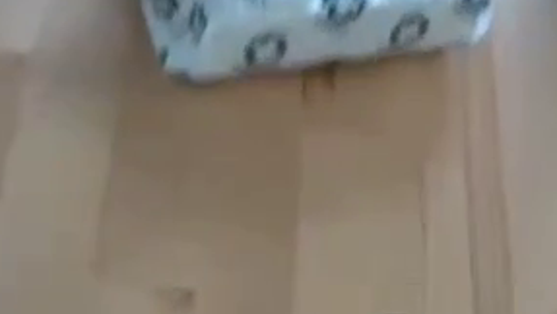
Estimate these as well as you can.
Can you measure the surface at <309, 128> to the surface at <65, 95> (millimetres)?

around 125 mm

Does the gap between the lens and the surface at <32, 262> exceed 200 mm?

yes

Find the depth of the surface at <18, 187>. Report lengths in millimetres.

around 294 mm

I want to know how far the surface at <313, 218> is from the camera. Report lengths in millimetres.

around 313 mm

